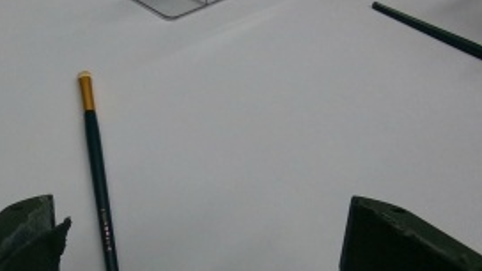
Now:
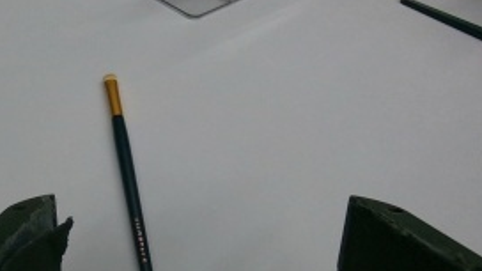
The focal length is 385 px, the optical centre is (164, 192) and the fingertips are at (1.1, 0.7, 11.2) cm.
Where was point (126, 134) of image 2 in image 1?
[98, 129]
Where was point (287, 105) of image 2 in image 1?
[261, 104]
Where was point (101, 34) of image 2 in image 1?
[78, 34]
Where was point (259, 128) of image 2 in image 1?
[233, 126]
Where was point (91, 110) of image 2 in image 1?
[64, 107]
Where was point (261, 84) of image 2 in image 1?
[235, 83]
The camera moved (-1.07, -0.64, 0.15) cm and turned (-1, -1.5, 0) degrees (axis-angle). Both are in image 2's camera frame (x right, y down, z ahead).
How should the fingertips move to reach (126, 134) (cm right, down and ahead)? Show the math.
In image 1: (98, 129)
Lens distortion: small
With the camera's turn undone = (98, 129) rotated by (1, 1.5, 0) degrees = (108, 122)
Disparity in x = 108 − 126 = -18 px
Pixels from centre = 108 − 164 = -56 px
Depth = (focal length × move right − pixels from centre × move ahead) ÷ disparity = (385 × (-1.07) − (-56) × 0.15) ÷ (-18) = (-411.95 − (-8.4)) ÷ (-18) = -403.55 ÷ (-18) = 22.4 cm
Right of the camera = (x − centre x) × depth ÷ focal length = (126 − 164) × 22.4 ÷ 385 = -2.2 cm
Down from the camera = (y − centre y) × depth ÷ focal length = (134 − 192) × 22.4 ÷ 385 = -3.4 cm
From the fingertips = (right, down, depth) − fingertips = (-2.2, -3.4, 22.4) − (1.1, 0.7, 11.2) = (-3.3, -4.1, 11.2) cm
Between the fingers? no
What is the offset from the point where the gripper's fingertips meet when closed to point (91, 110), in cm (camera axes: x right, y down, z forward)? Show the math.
In image 1: (64, 107)
Lens distortion: small
With the camera's turn undone = (64, 107) rotated by (1, 1.5, 0) degrees = (74, 100)
Disparity in x = 74 − 91 = -17 px
Pixels from centre = 74 − 164 = -90 px
Depth = (focal length × move right − pixels from centre × move ahead) ÷ disparity = (385 × (-1.07) − (-90) × 0.15) ÷ (-17) = (-411.95 − (-13.5)) ÷ (-17) = -398.45 ÷ (-17) = 23.4 cm
Right of the camera = (x − centre x) × depth ÷ focal length = (91 − 164) × 23.4 ÷ 385 = -4.4 cm
Down from the camera = (y − centre y) × depth ÷ focal length = (110 − 192) × 23.4 ÷ 385 = -5.0 cm
From the fingertips = (right, down, depth) − fingertips = (-4.4, -5.0, 23.4) − (1.1, 0.7, 11.2) = (-5.5, -5.7, 12.2) cm
Between the fingers? no
